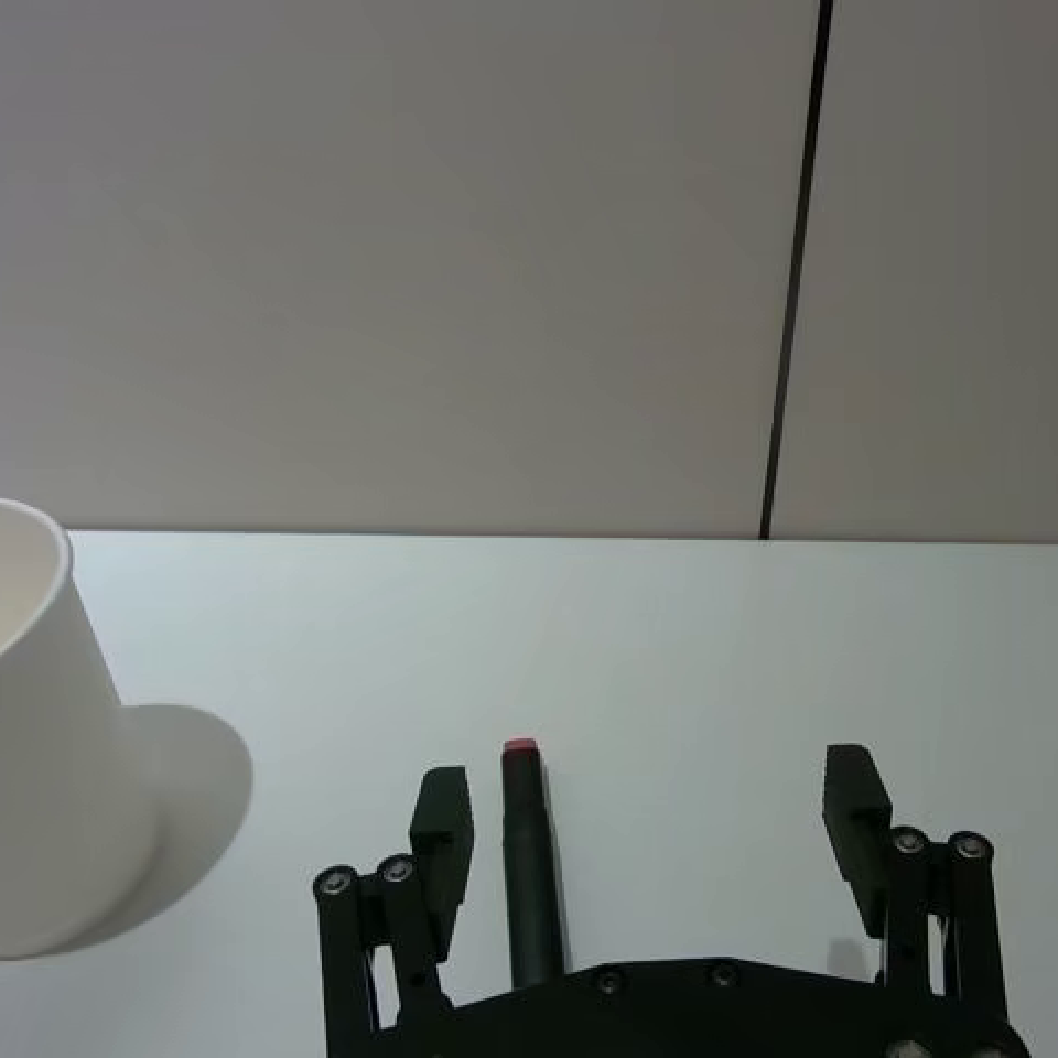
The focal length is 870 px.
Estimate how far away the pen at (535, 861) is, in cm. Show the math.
Real span ≈ 1.7 cm
Edge pixels: (503, 864), (556, 860)
Apparent span = √((556 − 503)² + (864 − 860)²) = 53 px
Distance from the camera = focal length × real span ÷ apparent span = 870 × 1.7 ÷ 53 = 27.9 cm
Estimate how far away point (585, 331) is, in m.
0.33
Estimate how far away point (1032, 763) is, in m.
0.32
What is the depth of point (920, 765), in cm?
32.0
